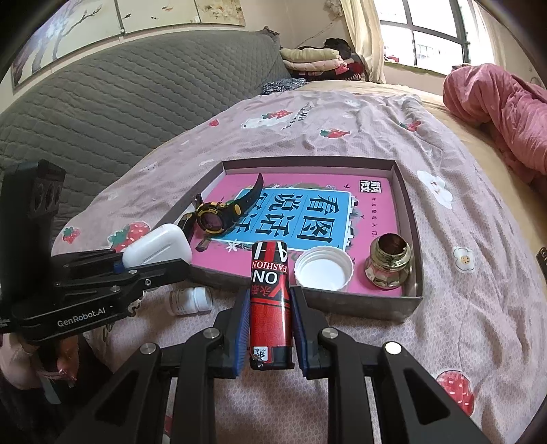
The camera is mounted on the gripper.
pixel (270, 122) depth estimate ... 56.9 centimetres
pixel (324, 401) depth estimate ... 11.6 centimetres
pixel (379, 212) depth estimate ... 22.8 centimetres
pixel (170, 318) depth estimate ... 19.5 centimetres
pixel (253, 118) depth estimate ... 63.9 centimetres
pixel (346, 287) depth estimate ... 16.1 centimetres
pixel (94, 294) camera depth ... 8.6 centimetres
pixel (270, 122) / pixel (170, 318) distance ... 58.7 centimetres
